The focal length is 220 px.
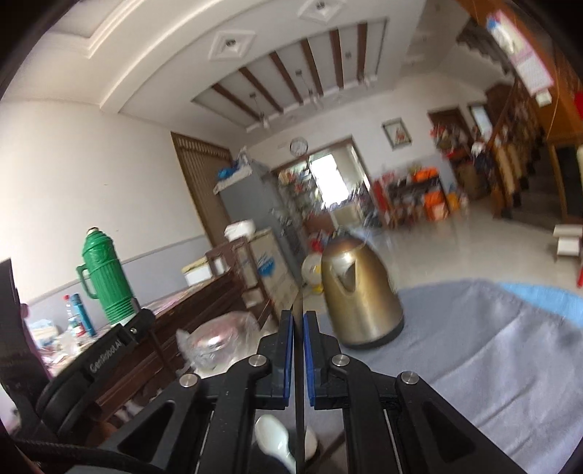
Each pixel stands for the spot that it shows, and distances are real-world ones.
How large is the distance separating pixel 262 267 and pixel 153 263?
990mm

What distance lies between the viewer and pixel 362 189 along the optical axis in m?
4.351

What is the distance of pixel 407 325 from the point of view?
1.363 feet

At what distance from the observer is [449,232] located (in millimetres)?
2496

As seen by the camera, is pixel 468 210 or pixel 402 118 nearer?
pixel 468 210

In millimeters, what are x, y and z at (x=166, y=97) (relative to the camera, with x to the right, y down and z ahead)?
(-1403, -1743, 1686)

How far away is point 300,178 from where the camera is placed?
4.448m

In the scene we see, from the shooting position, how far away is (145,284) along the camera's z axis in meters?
1.453

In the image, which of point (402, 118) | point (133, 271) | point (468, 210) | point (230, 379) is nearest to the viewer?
point (230, 379)

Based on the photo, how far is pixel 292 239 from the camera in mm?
3169

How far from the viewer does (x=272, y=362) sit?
0.268 feet

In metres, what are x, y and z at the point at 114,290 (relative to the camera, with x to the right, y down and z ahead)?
(-0.525, 0.097, 0.494)

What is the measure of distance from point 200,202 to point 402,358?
8.773 ft

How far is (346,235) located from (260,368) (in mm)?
361

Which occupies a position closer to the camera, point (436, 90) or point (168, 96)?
point (168, 96)

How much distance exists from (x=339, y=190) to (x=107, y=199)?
4.127m

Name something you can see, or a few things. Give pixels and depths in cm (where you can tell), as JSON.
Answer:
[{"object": "gold kettle", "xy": [359, 295], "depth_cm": 37.7}, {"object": "table", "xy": [492, 350]}, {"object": "white spoon", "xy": [274, 441]}]

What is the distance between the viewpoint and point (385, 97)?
11.469ft
